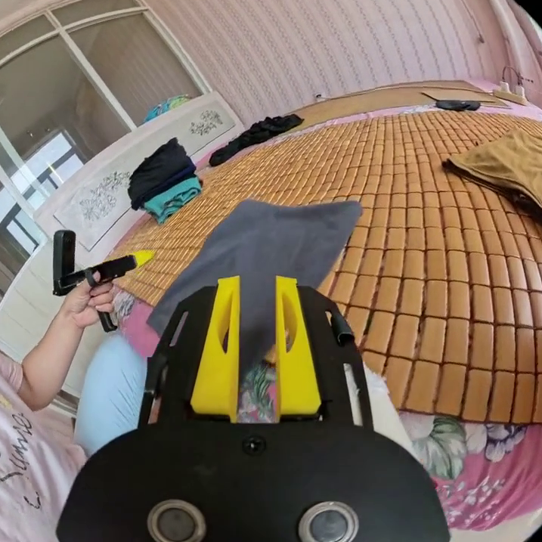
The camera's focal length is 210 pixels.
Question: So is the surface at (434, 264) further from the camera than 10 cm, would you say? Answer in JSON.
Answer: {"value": true}

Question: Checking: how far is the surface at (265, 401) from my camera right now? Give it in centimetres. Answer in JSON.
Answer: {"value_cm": 16.5}

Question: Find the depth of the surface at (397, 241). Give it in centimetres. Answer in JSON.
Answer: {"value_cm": 21.2}

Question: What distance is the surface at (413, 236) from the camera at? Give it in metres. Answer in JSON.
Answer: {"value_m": 0.204}

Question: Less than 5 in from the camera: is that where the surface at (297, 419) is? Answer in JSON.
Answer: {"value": true}

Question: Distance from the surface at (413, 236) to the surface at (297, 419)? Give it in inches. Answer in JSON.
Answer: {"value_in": 8.9}

